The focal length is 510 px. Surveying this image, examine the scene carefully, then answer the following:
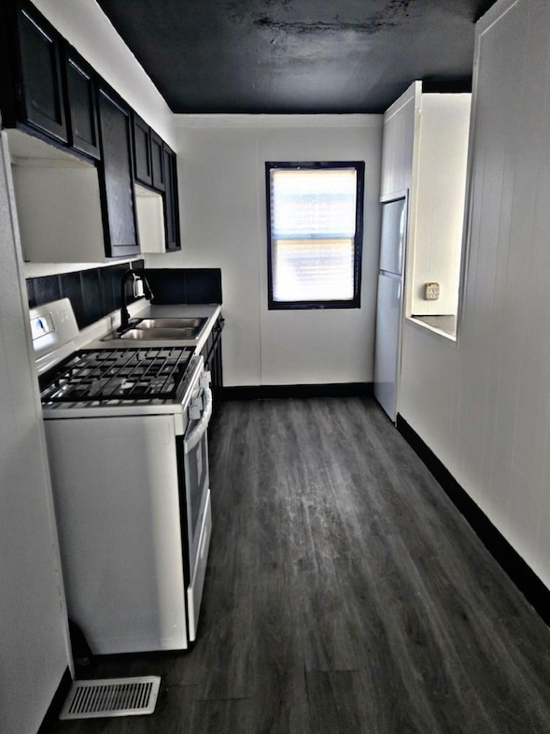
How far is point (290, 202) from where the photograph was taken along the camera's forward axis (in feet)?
14.8

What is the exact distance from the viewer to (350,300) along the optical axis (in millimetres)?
4710

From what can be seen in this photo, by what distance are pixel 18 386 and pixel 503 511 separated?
209 cm

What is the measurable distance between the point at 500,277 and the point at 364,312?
94.3 inches

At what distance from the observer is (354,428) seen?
407 cm

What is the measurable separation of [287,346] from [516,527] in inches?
113

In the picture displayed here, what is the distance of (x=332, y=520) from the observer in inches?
109

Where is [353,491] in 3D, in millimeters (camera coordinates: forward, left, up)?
(3084, -470, -743)

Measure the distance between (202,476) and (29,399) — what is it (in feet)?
3.05

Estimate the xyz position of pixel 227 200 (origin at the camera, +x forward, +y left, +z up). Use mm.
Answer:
(4464, 413, 1445)

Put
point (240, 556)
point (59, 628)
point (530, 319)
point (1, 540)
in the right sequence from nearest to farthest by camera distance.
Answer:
point (1, 540) → point (59, 628) → point (530, 319) → point (240, 556)

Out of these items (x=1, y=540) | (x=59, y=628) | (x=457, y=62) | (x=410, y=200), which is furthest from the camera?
(x=410, y=200)

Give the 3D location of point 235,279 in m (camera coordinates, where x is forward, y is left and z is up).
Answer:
(4.61, 0.35, 0.79)

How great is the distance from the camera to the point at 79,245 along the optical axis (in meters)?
2.03

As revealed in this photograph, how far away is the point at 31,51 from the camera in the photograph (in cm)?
144

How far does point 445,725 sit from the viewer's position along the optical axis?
1.60m

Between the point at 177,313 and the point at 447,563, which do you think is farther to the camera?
the point at 177,313

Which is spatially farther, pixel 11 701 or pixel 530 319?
pixel 530 319

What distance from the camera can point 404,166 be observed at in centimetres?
374

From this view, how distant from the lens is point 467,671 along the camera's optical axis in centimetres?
180

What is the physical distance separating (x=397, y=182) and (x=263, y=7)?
1.92 meters

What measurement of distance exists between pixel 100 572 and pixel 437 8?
9.22 feet

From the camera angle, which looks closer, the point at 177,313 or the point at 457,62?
the point at 457,62
